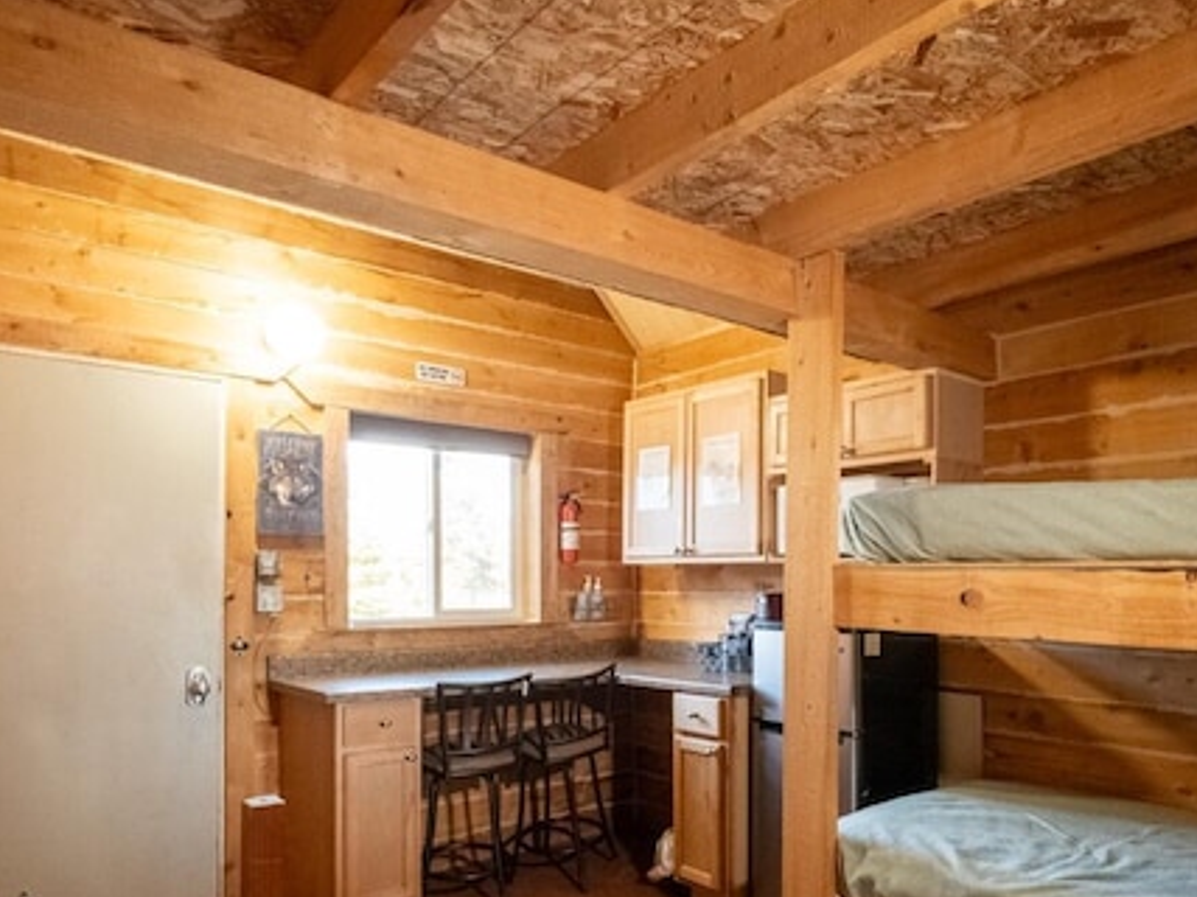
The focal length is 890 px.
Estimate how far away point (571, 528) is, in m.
4.64
